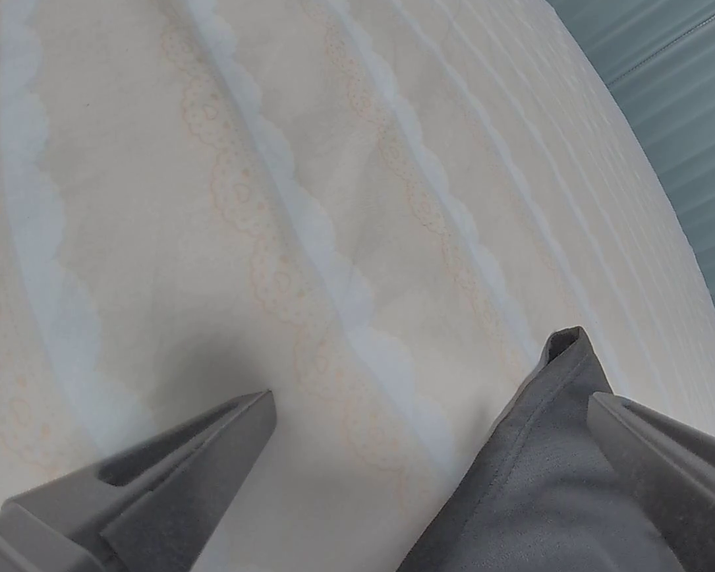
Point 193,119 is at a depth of ten centimetres.
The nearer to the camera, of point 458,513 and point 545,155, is point 458,513.
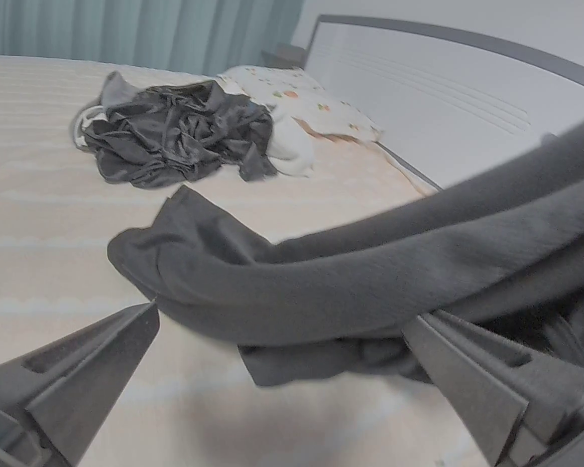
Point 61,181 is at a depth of twenty-seven centimetres.
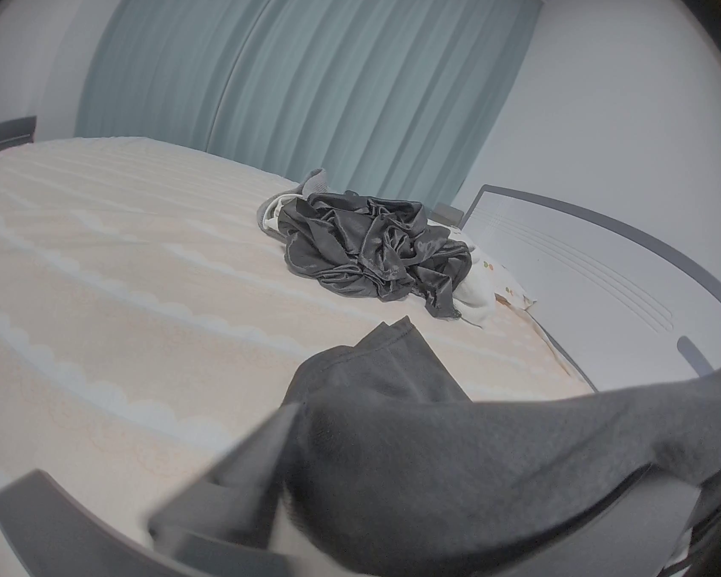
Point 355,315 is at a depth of twenty-four centimetres.
